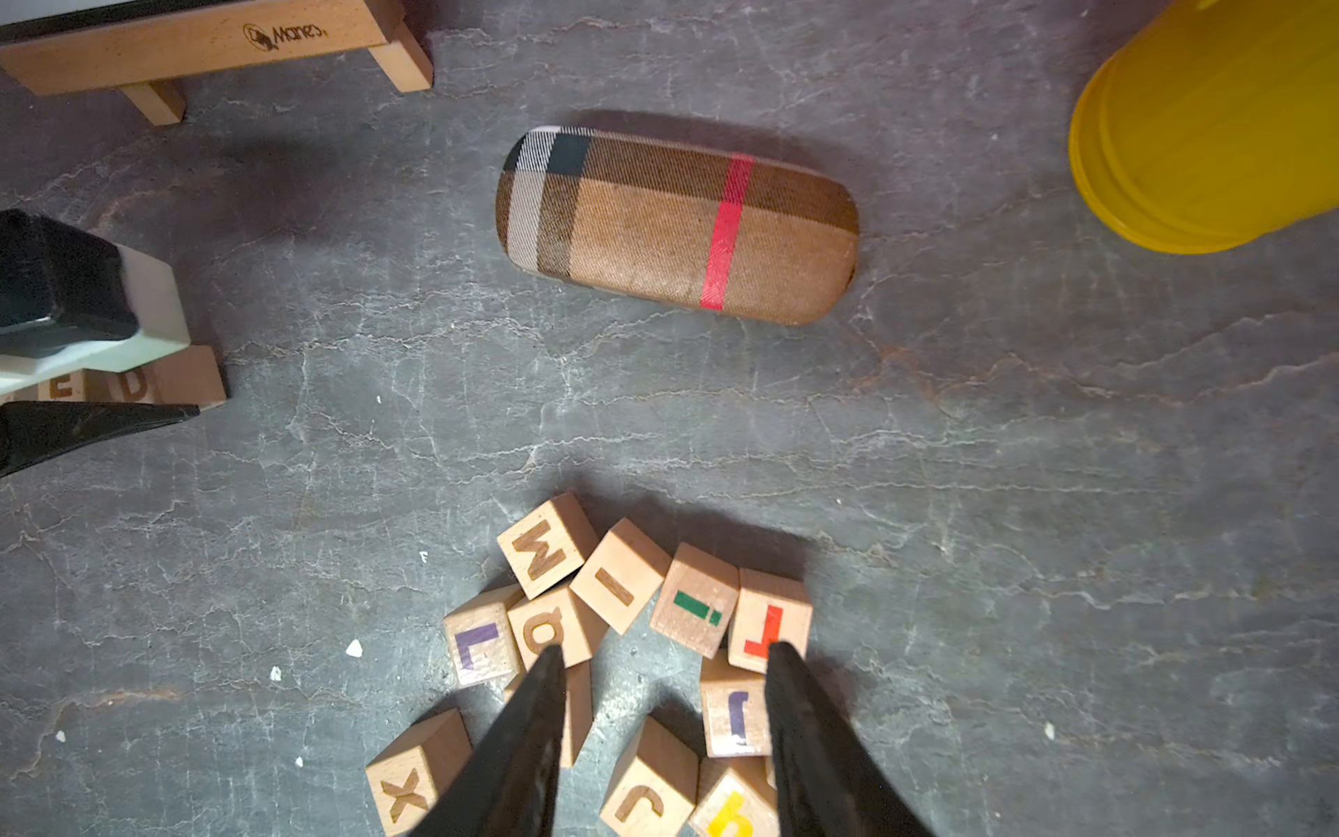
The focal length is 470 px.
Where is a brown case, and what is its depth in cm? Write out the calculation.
Location: (699, 228)
Opposite edges: (498, 188), (856, 257)
Size in pixels = sqrt((856 - 498)^2 + (257 - 188)^2) = 365 px
Real size ≈ 15.8 cm
Distance from the camera = focal length * real size / size in pixels = 470 * 15.8 / 365 = 20.3 cm
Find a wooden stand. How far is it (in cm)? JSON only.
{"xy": [132, 56], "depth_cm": 21.7}
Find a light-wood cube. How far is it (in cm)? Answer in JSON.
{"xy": [415, 768], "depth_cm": 20.8}
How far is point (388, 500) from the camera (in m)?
0.25
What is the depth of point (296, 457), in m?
0.26
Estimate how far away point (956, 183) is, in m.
0.21
